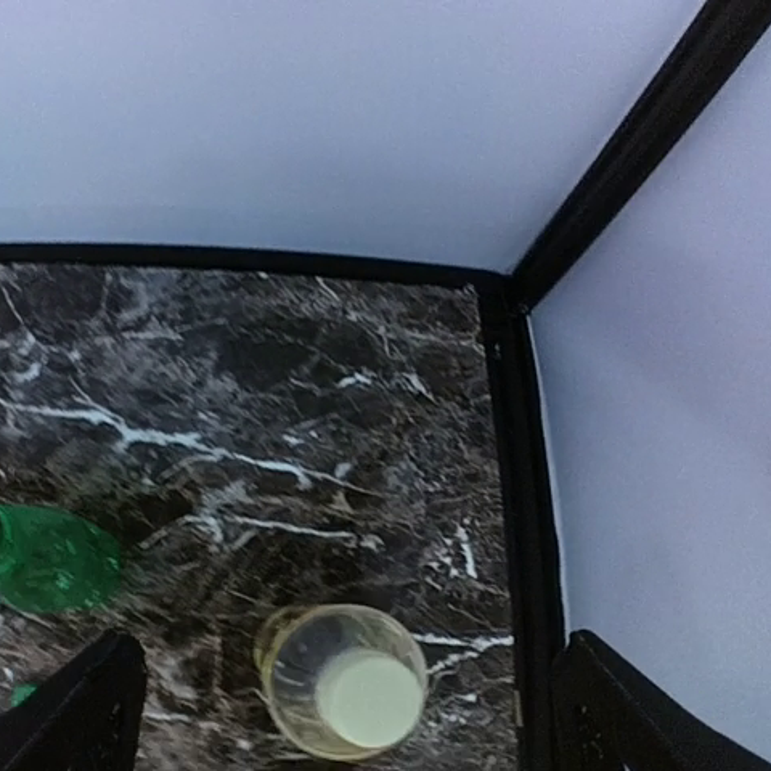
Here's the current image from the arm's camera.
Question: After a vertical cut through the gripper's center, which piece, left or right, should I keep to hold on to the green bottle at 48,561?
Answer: Left

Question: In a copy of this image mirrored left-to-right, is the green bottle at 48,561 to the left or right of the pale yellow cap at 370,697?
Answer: Right

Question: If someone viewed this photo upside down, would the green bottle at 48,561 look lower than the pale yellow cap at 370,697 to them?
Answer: Yes

